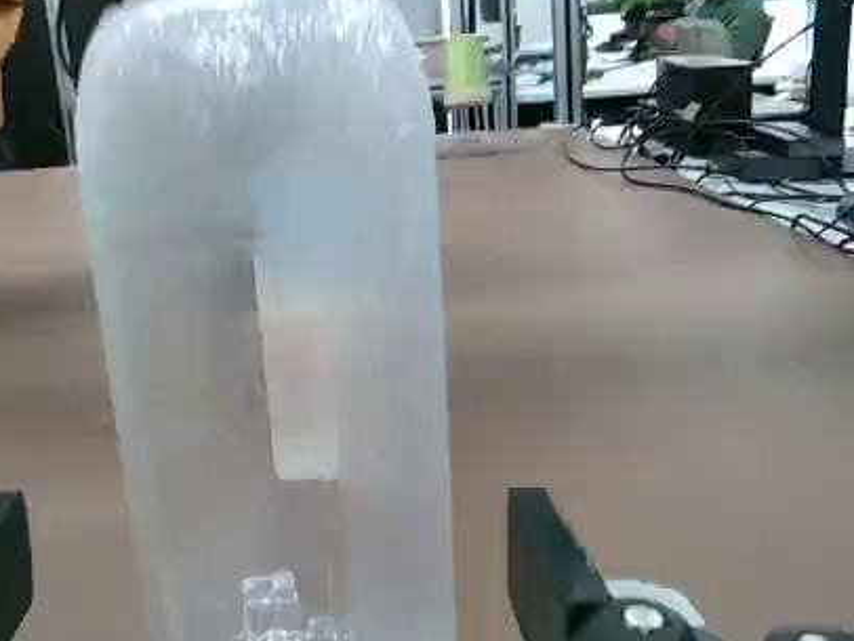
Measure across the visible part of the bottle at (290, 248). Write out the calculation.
Real size: about 8.1 cm
Endpoints: (92, 258), (441, 241)
Size in pixels = sqrt((441 - 92)^2 + (258 - 241)^2) = 349 px
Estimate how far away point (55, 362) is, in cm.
58.1
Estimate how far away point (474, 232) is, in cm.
83.0
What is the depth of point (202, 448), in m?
0.191
